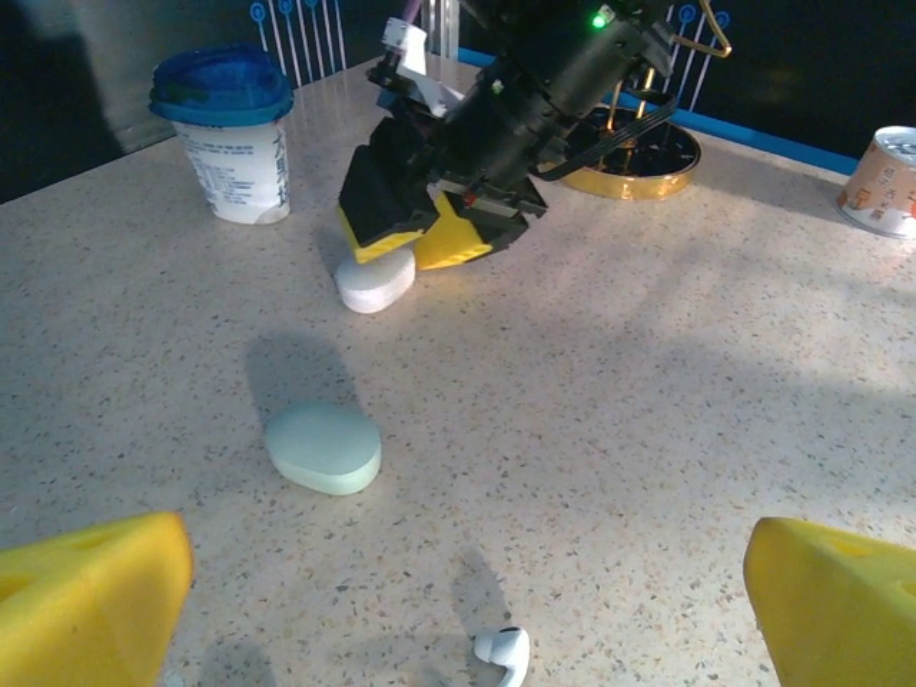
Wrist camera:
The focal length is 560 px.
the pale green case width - 59mm
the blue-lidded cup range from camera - 381mm
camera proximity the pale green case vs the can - The pale green case
